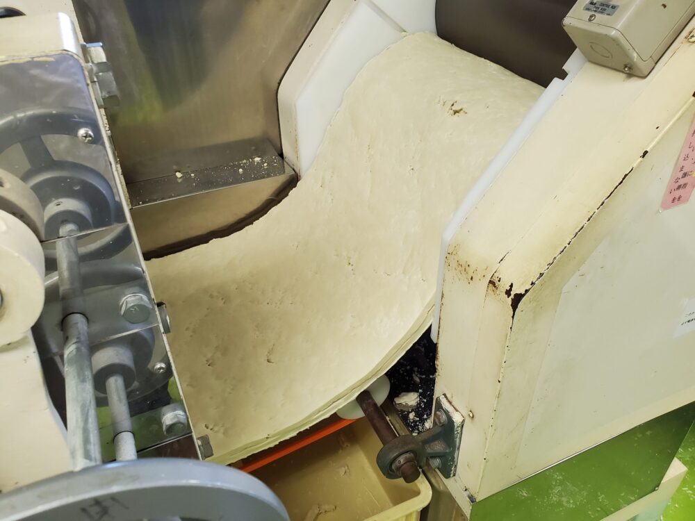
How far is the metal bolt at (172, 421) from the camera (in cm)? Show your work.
Endpoints: (170, 404), (180, 430)
Physical size ≈ 2.5 cm
Size in the image = sqrt((180 - 170)^2 + (430 - 404)^2) = 28 px
Focal length ≈ 520 px
Distance = focal length * physical size / size in the image = 520 * 2.5 / 28 = 46.4 cm
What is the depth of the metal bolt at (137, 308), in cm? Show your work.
Endpoints: (120, 308), (152, 308)
Physical size ≈ 2.4 cm
Size in the image = 152 - 120 = 32 px
Distance = focal length * physical size / size in the image = 520 * 2.4 / 32 = 39.0 cm
